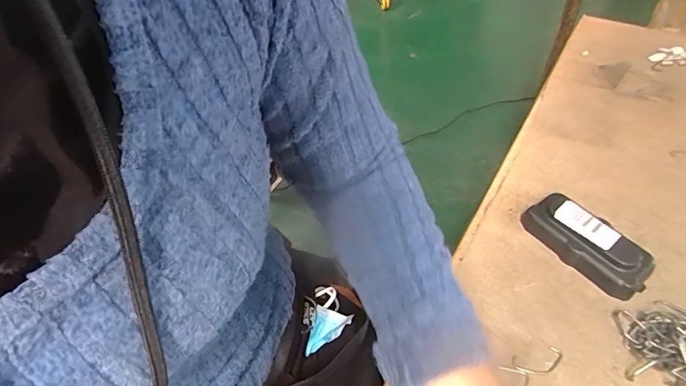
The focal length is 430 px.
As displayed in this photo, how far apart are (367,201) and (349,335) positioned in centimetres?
18.5

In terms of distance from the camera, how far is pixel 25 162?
13.5 centimetres

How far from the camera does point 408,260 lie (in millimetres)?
271

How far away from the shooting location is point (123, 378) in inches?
6.25

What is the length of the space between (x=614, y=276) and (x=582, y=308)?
38 millimetres

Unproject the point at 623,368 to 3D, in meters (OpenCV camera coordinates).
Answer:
(0.215, 0.135, 0.327)

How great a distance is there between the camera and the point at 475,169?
5.063ft

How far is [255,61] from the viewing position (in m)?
0.177

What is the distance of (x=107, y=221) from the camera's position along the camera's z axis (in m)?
0.141

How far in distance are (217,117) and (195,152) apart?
0.018 m

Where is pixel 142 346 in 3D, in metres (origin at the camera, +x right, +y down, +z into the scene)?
(-0.074, 0.057, 0.157)

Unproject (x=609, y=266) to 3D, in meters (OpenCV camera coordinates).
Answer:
(0.226, 0.062, 0.361)

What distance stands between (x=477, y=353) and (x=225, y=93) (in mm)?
189

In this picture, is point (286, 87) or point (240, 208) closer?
point (240, 208)

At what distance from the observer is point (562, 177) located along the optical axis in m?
0.454

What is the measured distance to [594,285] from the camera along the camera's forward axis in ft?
1.221

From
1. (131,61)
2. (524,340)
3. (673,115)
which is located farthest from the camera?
(673,115)

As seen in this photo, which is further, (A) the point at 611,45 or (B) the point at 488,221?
(A) the point at 611,45

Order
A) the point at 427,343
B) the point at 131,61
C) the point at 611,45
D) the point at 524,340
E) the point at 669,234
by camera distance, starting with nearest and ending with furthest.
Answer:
the point at 131,61, the point at 427,343, the point at 524,340, the point at 669,234, the point at 611,45

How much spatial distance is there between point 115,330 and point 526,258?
1.149ft

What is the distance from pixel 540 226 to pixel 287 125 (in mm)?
279

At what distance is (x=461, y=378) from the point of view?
229mm

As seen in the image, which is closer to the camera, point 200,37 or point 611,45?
point 200,37
